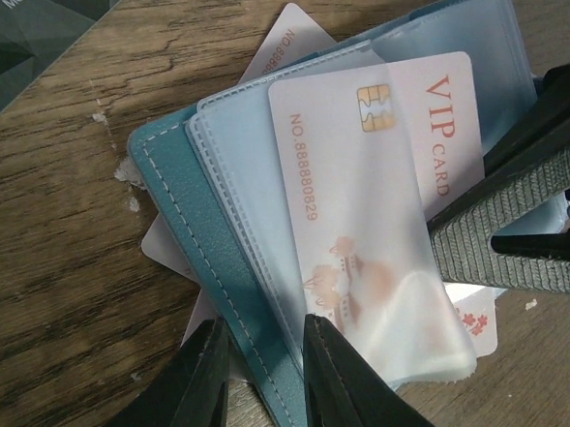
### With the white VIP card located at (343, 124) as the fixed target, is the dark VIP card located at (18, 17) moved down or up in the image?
down

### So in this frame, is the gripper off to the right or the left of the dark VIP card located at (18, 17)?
right

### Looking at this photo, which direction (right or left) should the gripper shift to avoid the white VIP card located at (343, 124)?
left

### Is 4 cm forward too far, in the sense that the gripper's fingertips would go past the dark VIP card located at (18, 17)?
Yes.

